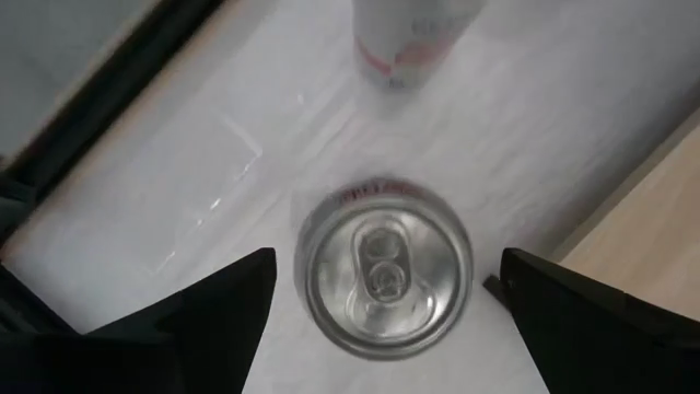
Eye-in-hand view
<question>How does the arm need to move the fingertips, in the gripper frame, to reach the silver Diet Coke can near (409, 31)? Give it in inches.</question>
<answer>0.4 right, 2.7 up, 1.8 forward</answer>
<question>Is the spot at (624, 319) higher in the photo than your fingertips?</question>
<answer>no</answer>
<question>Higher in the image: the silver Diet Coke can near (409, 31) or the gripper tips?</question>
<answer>the silver Diet Coke can near (409, 31)</answer>
